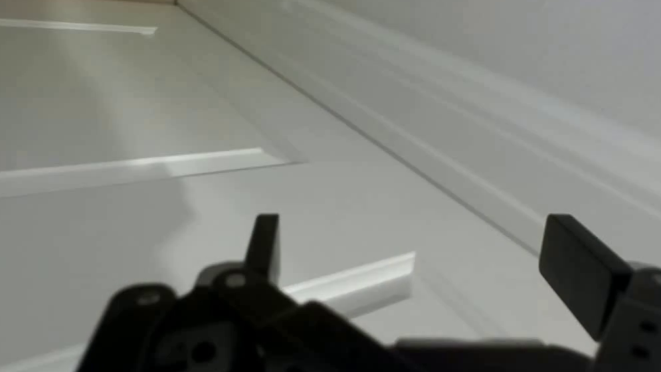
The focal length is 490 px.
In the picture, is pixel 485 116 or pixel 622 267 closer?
pixel 622 267

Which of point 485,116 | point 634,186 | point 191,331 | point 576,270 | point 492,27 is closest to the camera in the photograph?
point 191,331

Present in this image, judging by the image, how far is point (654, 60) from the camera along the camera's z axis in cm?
58.4

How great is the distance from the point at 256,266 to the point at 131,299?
0.103ft

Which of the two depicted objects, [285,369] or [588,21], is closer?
[285,369]

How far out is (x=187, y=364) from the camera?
0.369ft

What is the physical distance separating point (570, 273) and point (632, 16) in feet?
1.926

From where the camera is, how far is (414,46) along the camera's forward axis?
2.655 ft

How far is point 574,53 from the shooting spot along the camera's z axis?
2.147 ft

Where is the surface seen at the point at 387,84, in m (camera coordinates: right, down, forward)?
(0.076, -0.135, 0.651)

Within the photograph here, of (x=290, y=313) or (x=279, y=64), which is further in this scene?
(x=279, y=64)

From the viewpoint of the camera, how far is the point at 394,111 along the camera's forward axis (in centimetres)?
64.2

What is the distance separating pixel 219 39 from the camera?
1.039 meters

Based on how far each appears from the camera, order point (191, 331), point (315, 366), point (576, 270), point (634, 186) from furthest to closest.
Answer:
point (634, 186)
point (576, 270)
point (191, 331)
point (315, 366)

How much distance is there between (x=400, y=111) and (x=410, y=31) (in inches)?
12.02

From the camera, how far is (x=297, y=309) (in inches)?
3.83

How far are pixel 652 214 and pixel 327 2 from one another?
0.808m

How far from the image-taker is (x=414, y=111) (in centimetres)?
61.5

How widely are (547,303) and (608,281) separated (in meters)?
0.347

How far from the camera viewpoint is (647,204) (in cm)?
43.2

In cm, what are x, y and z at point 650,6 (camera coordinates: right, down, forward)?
(37.6, -21.1, 58.3)

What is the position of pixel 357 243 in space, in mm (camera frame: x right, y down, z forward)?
(27, 57, 485)

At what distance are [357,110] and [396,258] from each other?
0.973 ft
